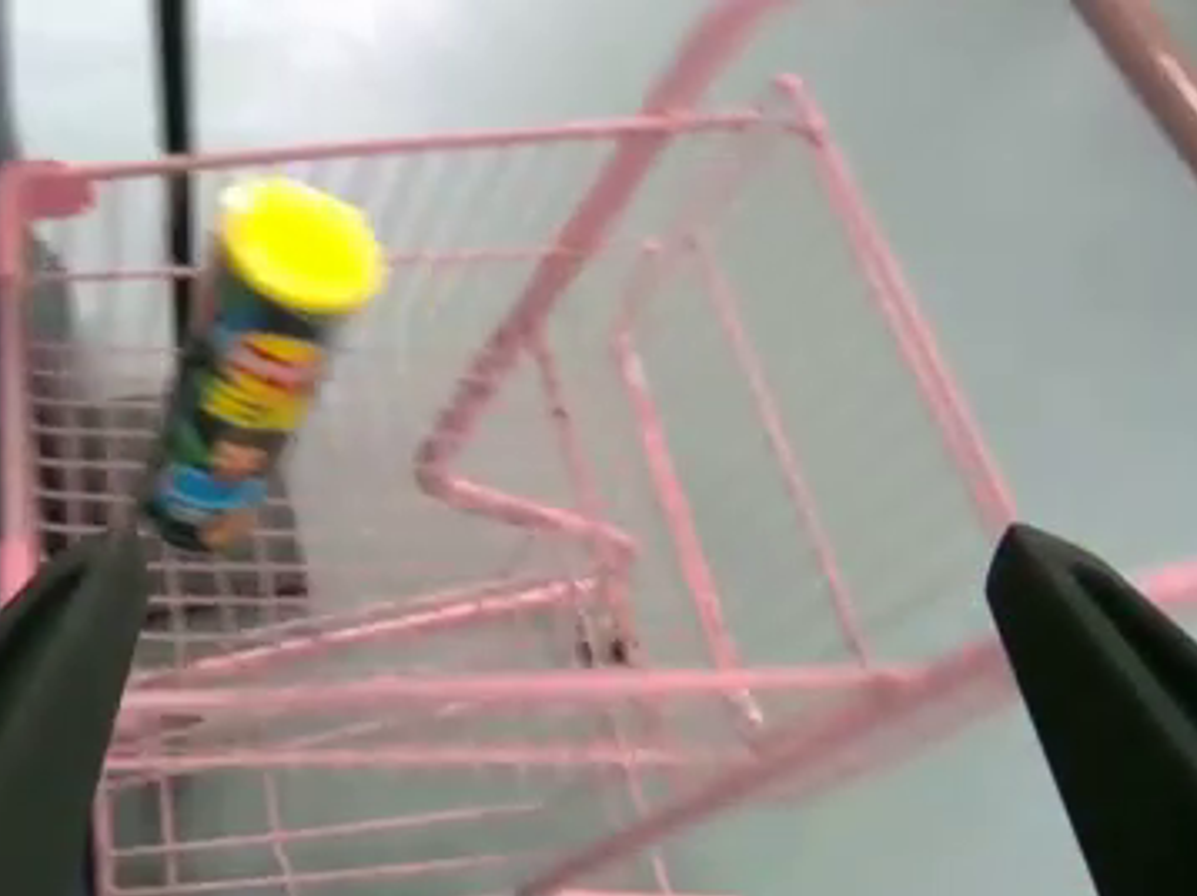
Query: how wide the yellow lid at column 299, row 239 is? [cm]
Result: Approximately 7.0 cm.
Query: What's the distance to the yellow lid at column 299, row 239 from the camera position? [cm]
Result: Approximately 46.3 cm.
